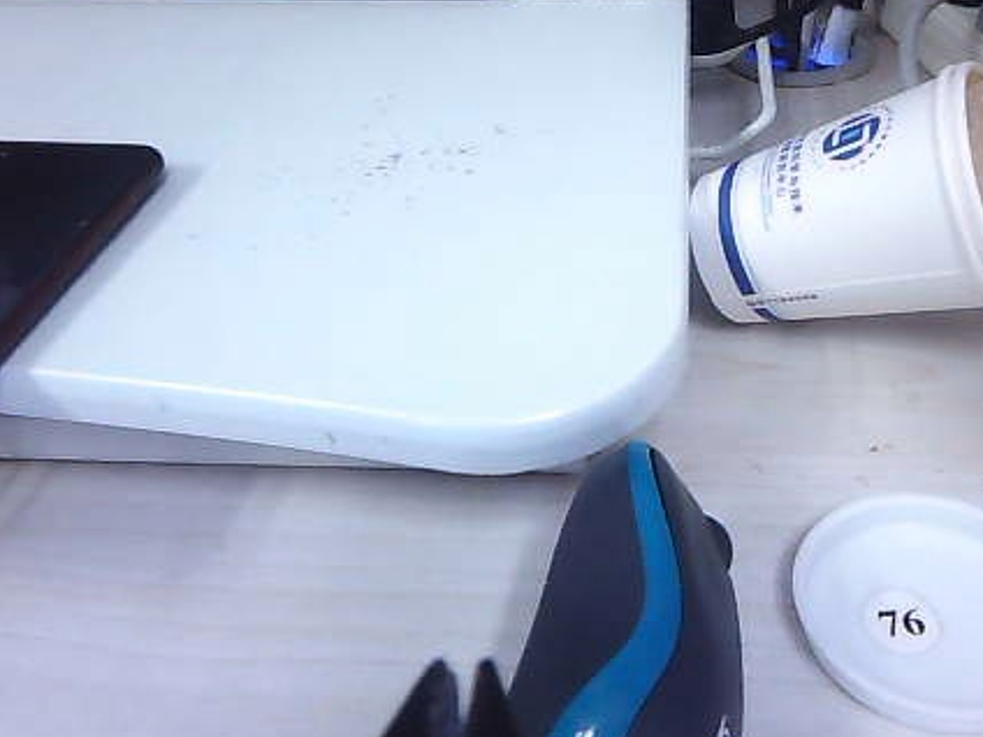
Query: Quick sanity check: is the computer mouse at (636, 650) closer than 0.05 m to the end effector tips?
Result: no
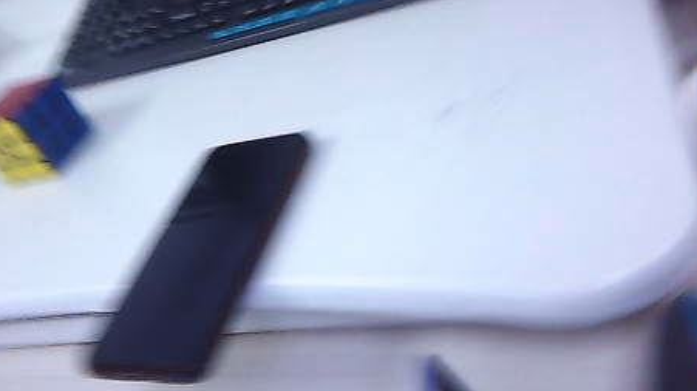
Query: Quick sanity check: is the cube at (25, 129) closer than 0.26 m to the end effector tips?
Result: no
